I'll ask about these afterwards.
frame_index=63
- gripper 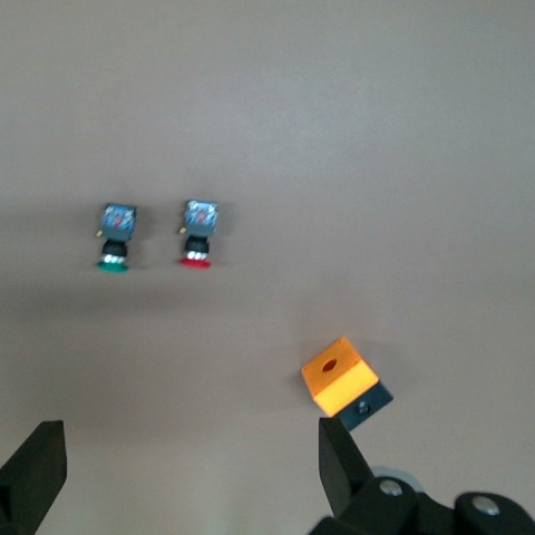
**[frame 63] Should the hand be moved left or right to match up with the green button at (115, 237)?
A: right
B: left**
B

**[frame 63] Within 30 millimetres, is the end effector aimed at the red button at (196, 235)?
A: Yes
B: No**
B

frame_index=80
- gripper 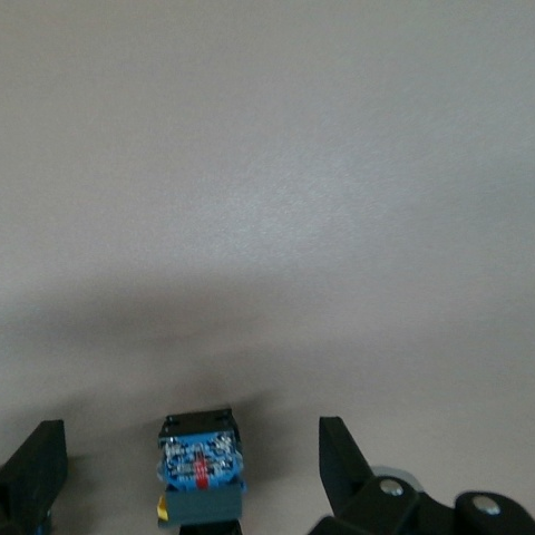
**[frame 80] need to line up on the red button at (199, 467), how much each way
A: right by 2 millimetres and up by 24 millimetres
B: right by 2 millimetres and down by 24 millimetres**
B

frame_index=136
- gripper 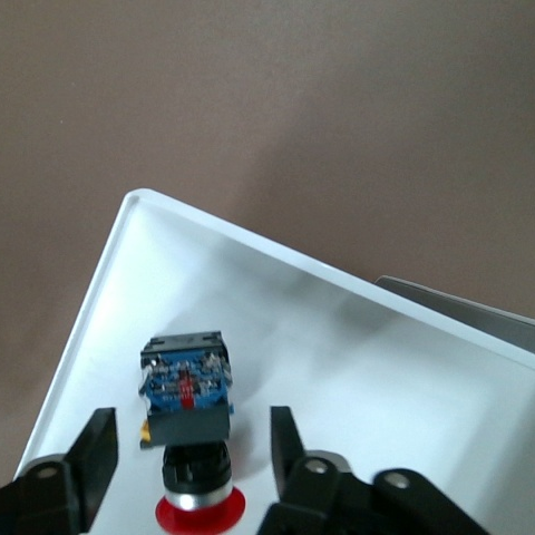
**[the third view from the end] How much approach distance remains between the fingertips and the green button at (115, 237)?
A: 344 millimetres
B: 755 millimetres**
A

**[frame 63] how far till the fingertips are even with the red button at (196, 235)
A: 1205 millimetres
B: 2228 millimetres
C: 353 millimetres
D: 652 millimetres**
C

